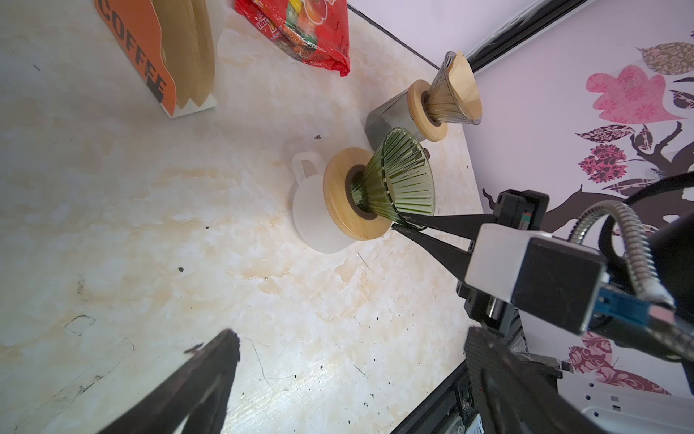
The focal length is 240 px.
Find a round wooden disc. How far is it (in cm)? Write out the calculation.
Position in the image: (435, 131)
Opposite edges: (413, 83), (438, 140)
Size in the image = sqrt((438 - 413)**2 + (140 - 83)**2) = 62 px
Actual size ~ 9.5 cm
Depth = focal length * actual size / size in the image = 240 * 9.5 / 62 = 36.8 cm
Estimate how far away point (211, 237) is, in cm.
25.2
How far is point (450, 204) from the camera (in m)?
0.605
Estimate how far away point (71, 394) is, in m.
0.173
